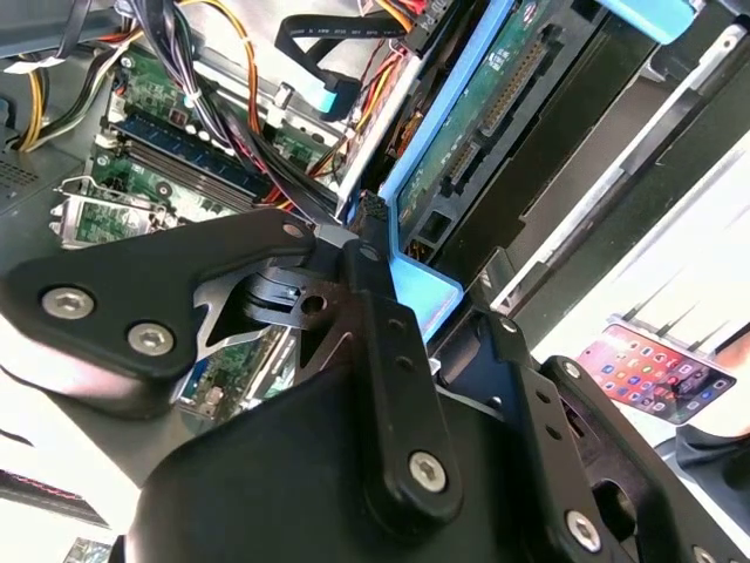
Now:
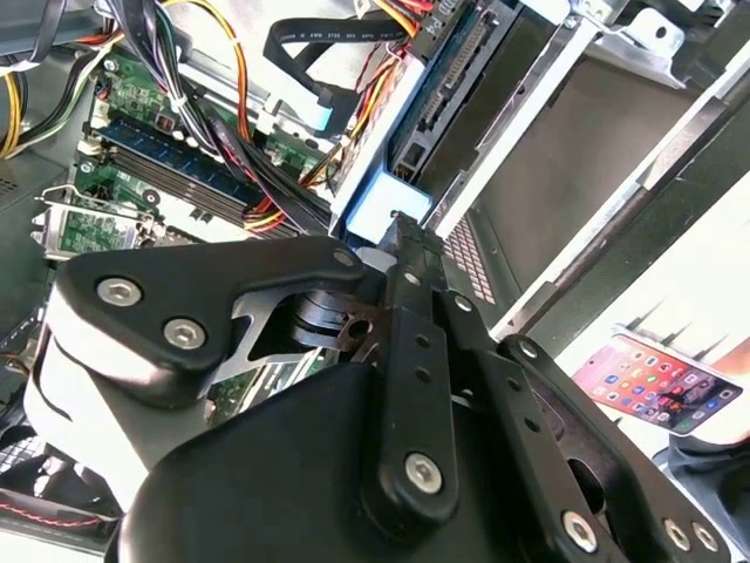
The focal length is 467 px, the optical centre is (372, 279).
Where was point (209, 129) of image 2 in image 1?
[221, 122]
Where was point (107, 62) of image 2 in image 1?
[124, 59]
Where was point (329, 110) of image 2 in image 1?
[334, 95]
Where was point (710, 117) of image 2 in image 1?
[686, 107]
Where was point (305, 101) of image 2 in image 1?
[312, 86]
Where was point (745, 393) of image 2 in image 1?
[739, 384]
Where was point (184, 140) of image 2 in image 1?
[196, 133]
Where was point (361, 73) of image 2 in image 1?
[366, 69]
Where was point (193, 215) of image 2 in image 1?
[204, 206]
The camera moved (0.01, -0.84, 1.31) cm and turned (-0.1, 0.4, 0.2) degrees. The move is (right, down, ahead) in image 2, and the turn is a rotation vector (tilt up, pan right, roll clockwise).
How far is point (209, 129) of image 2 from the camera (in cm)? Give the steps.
Match in image 1: (221, 122)
Lens distortion: small
Without the rotation = (221, 122) rotated by (0.1, -0.4, -0.2) degrees = (217, 121)
Disparity in x = 217 − 209 = 8 px, too small to triangulate
Estimated depth ≈ 24.0 cm
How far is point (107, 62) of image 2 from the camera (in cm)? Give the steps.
Match in image 1: (124, 59)
Lens distortion: small
Without the rotation = (124, 59) rotated by (0.1, -0.4, -0.2) degrees = (119, 58)
Disparity in x = 119 − 107 = 12 px
Pixels from centre = 119 − 372 = -253 px
Depth = (focal length × move right − pixels from centre × move ahead) ÷ disparity = (467 × 0.01 − (-253) × 1.31) ÷ 12 = (4.67 − (-331.43)) ÷ 12 = 336.1 ÷ 12 = 28.0 cm
